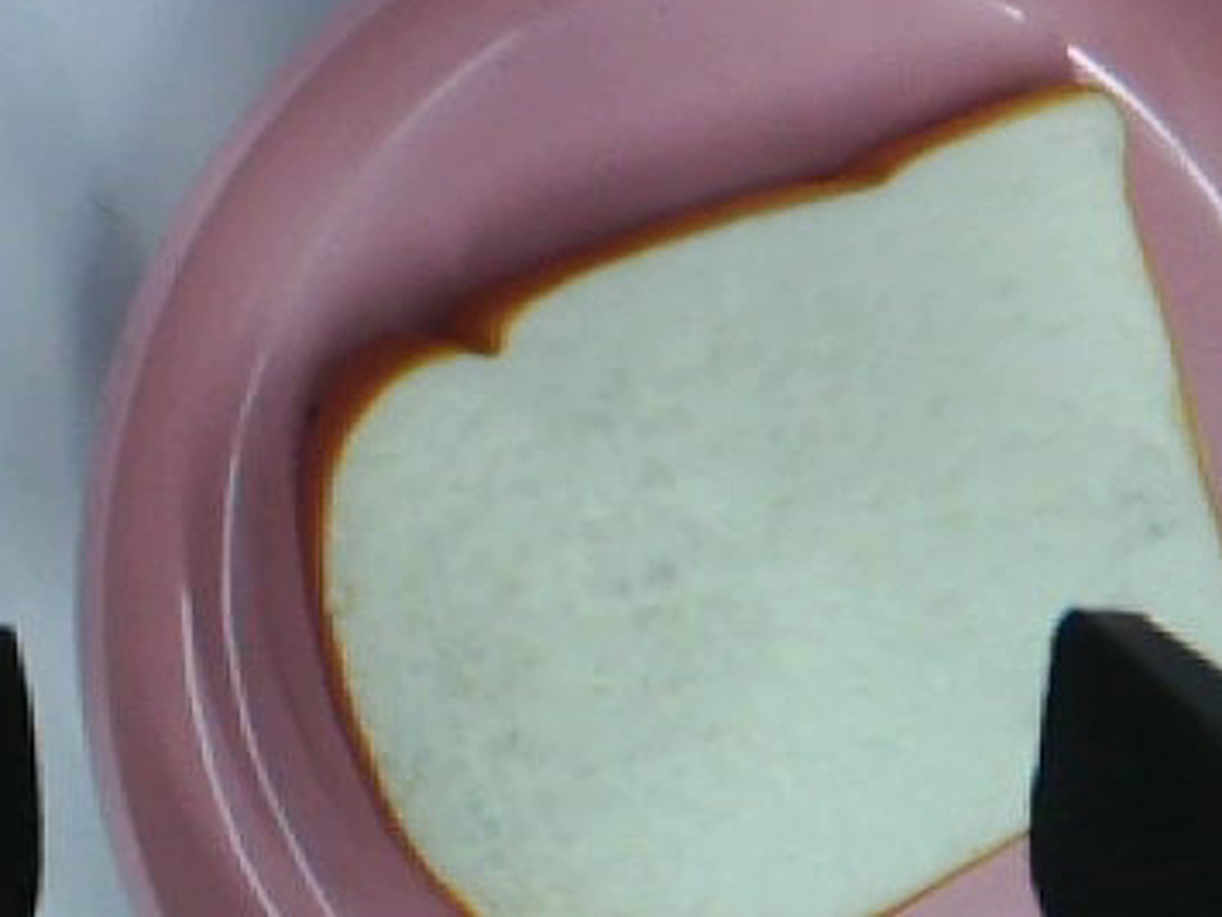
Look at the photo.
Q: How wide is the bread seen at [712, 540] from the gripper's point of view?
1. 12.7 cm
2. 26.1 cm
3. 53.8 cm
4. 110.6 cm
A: 1.
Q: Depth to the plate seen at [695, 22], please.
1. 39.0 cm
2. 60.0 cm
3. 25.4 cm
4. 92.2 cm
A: 3.
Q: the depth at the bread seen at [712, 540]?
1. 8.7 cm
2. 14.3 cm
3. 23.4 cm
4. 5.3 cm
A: 3.
